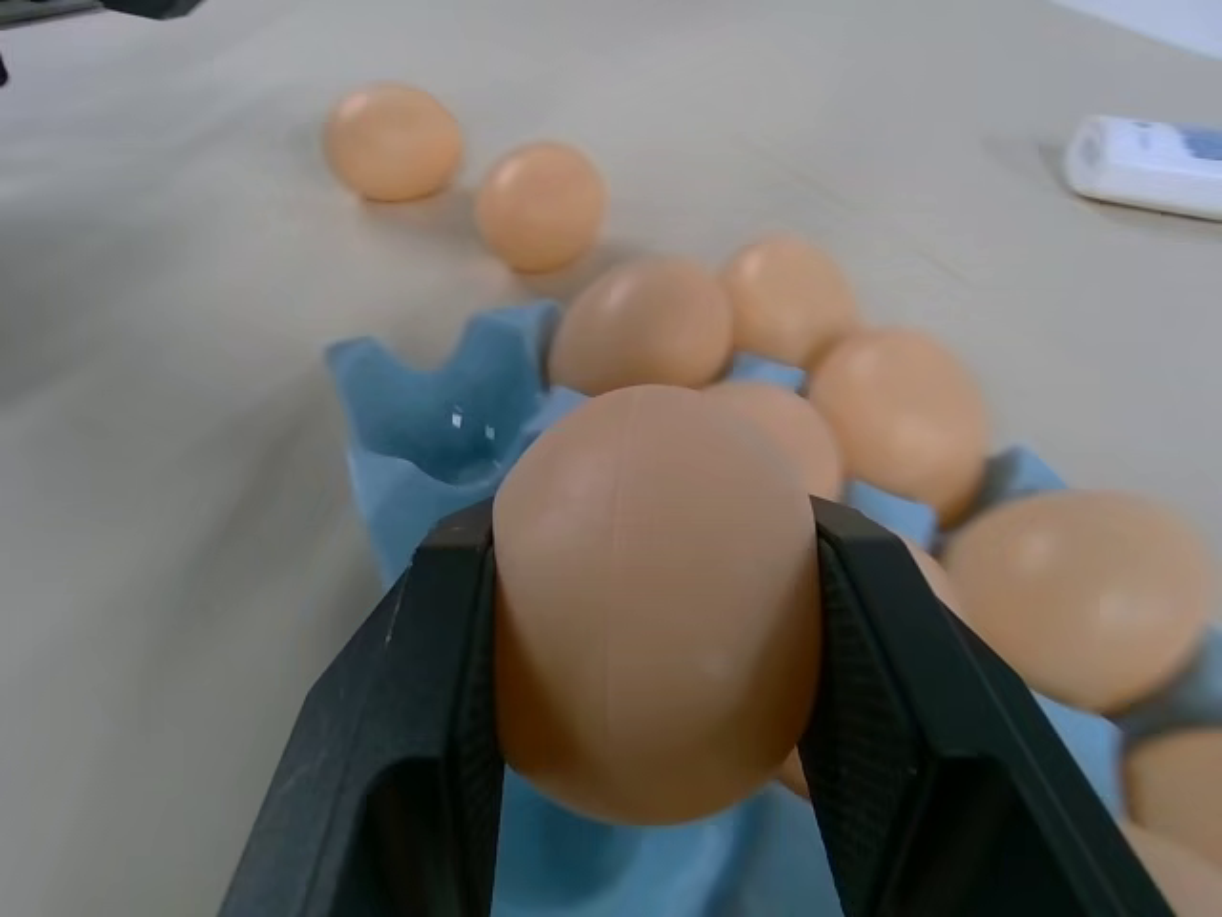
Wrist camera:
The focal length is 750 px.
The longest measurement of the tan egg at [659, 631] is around 4.6 cm.
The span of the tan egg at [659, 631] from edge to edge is 3.2 cm.
